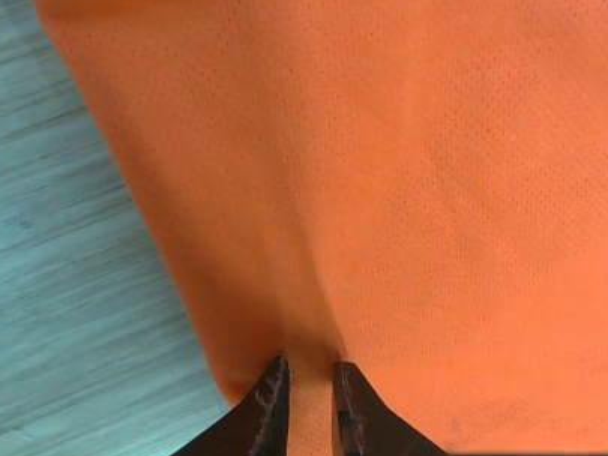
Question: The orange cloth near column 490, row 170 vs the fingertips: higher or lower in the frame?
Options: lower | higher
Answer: higher

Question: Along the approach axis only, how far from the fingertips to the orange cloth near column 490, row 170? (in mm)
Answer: 31 mm.

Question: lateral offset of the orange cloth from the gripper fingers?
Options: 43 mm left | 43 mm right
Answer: 43 mm right

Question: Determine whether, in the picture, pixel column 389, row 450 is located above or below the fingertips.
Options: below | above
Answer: below

